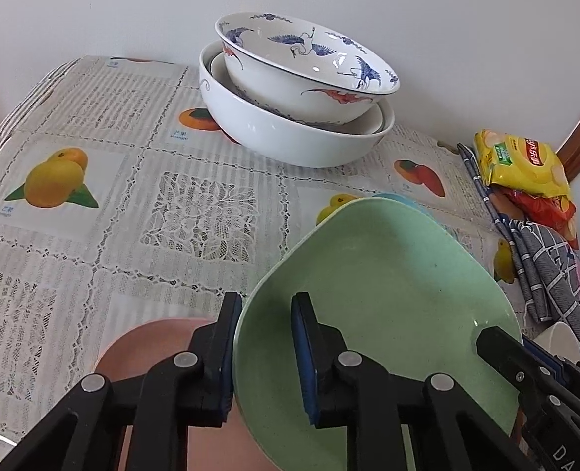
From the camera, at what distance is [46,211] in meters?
0.172

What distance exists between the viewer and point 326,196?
268 mm

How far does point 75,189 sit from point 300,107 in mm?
188

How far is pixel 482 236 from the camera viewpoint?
1.081 ft

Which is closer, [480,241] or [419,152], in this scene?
[480,241]

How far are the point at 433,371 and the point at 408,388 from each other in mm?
84

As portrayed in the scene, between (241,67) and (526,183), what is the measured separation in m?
0.438

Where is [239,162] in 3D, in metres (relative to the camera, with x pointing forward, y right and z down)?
(0.264, -0.045, -0.065)

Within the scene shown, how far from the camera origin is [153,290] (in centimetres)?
17.5

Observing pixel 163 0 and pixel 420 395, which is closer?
pixel 420 395

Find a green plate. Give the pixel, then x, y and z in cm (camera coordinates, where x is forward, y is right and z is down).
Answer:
(380, 296), at (15.5, 4.8, 3.3)

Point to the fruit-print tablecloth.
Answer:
(192,207)

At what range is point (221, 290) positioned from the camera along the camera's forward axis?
0.192 metres

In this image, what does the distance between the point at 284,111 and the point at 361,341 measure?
182mm

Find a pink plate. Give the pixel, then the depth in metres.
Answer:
[152,346], 0.141 metres

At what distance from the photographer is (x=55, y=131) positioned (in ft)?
0.697

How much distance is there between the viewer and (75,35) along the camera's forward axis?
0.874 ft

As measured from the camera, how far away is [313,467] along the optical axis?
0.088 m

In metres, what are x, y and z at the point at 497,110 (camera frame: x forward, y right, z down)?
(0.424, 0.381, -0.219)

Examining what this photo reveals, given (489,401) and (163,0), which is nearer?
(489,401)
